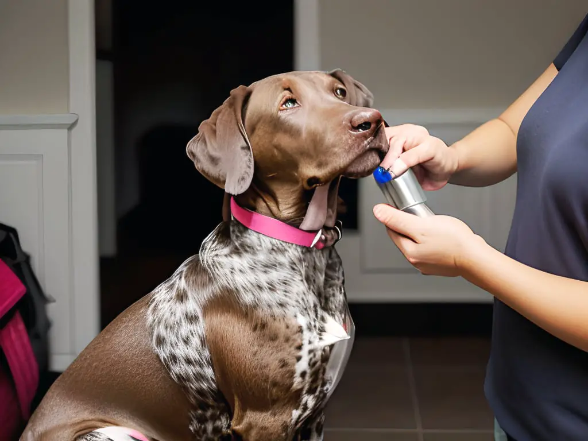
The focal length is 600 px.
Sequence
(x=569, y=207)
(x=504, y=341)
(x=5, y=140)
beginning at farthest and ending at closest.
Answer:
(x=5, y=140) → (x=504, y=341) → (x=569, y=207)

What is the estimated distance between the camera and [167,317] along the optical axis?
1.31m

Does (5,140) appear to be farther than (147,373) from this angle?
Yes

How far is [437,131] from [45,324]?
206cm

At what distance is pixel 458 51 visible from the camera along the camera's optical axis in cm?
290

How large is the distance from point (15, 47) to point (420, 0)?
195 centimetres

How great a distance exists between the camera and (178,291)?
134 centimetres

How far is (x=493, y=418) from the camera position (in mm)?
2283

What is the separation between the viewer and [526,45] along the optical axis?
9.45 feet

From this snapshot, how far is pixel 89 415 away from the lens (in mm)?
1271

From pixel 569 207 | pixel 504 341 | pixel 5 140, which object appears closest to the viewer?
pixel 569 207

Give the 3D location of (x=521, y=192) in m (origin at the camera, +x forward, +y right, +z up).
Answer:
(1.14, 0.43, 0.05)

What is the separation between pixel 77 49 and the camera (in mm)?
2840

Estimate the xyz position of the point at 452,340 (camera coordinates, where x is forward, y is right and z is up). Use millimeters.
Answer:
(3057, 806, -613)

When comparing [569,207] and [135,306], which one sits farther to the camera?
[135,306]

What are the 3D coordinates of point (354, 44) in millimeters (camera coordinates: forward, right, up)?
(2904, 290, 852)

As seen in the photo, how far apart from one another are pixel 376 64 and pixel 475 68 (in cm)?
48

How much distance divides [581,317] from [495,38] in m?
2.27

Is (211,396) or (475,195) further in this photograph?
(475,195)

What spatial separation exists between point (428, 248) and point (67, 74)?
2368mm

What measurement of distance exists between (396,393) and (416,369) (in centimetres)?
26

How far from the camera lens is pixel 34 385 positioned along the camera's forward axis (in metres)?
2.32

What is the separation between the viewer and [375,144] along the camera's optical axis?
3.80 ft
